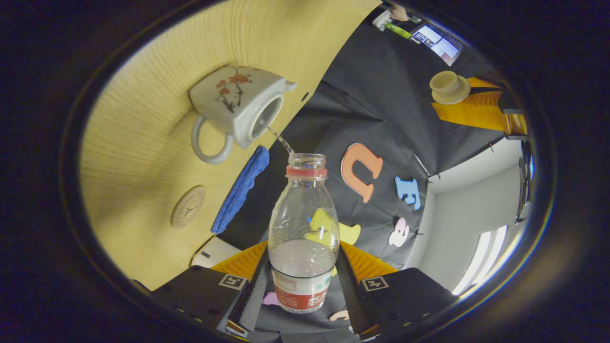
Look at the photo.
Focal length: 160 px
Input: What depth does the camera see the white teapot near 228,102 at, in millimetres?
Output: I'd say 74 millimetres.
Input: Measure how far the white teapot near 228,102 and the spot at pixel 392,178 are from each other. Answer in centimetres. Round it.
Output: Roughly 114 centimetres.
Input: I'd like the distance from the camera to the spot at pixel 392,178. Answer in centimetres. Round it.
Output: Roughly 99 centimetres.
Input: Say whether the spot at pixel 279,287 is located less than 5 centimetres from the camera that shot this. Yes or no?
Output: No.
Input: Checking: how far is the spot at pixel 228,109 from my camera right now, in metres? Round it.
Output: Roughly 0.07 metres from the viewpoint.
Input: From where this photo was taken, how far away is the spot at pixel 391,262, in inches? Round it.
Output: Its depth is about 33 inches.
